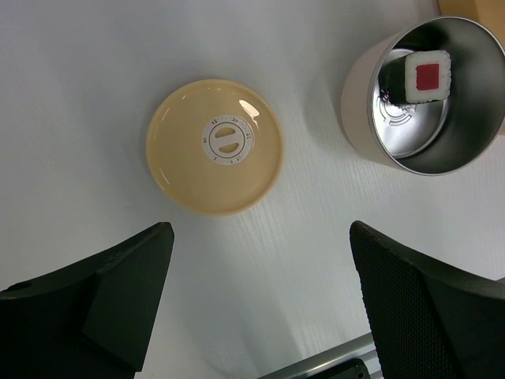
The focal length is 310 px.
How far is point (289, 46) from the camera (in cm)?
25.9
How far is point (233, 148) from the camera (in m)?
0.261
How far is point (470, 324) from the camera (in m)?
0.061
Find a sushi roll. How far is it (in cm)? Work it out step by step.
Pixel: (416, 78)
Edges: (413, 53), (417, 102)
Apparent size = sqrt((417 - 413)^2 + (102 - 53)^2) = 49 px
Physical size ≈ 4.0 cm
Depth = focal length * physical size / apparent size = 310 * 4.0 / 49 = 25.3 cm
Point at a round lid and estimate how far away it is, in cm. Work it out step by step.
Pixel: (215, 136)
Edges: (147, 147), (282, 147)
Apparent size = 282 - 147 = 135 px
Physical size ≈ 11.3 cm
Depth = focal length * physical size / apparent size = 310 * 11.3 / 135 = 25.9 cm
